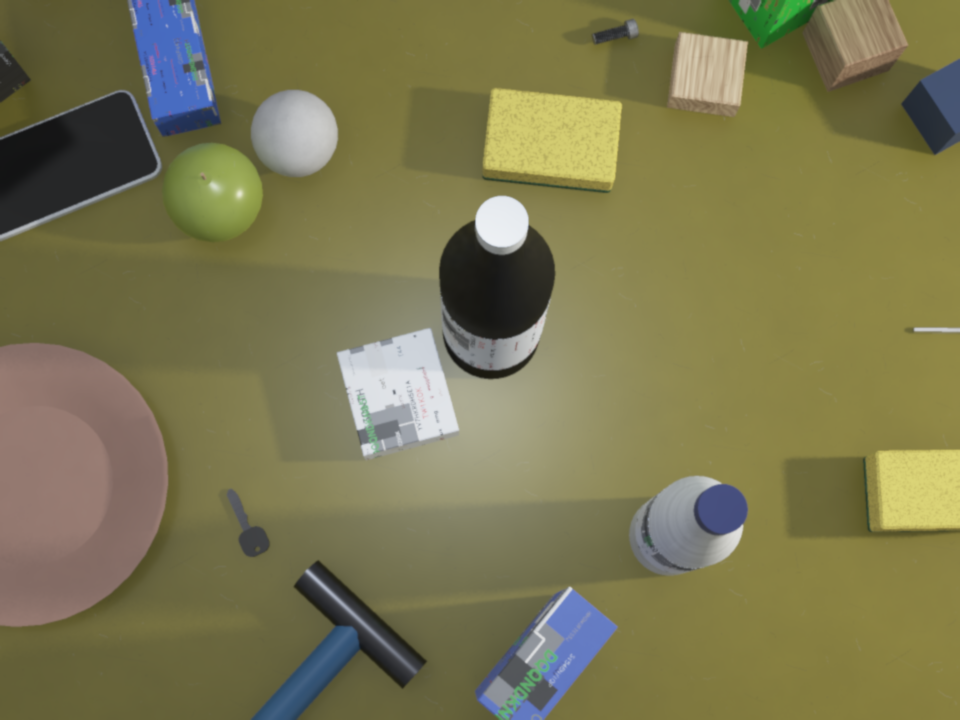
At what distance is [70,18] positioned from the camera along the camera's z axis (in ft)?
3.82

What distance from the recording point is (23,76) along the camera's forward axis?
114.2 cm

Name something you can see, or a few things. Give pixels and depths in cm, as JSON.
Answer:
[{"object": "box", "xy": [545, 658], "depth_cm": 91.1}, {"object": "hammer", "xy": [339, 646], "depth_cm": 104.9}]

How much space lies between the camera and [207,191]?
3.504ft

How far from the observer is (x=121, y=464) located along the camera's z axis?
1.09 m

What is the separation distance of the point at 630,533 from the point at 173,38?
1.702 feet

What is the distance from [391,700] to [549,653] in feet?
0.66

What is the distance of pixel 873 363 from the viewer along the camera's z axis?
112.0 centimetres

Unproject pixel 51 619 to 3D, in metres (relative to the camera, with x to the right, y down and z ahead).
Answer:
(-0.313, 0.190, 1.053)

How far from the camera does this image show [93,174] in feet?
3.71

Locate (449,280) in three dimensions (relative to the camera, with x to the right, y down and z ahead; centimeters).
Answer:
(-2.0, -5.1, 92.3)

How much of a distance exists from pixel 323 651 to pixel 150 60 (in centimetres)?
47.1

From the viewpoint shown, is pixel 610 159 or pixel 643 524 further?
pixel 610 159

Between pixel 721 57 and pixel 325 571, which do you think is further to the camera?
pixel 721 57

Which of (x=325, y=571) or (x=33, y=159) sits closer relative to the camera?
(x=325, y=571)

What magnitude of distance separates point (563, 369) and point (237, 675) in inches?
13.26

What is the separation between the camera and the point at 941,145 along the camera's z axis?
1134 mm

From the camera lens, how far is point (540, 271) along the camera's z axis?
914mm
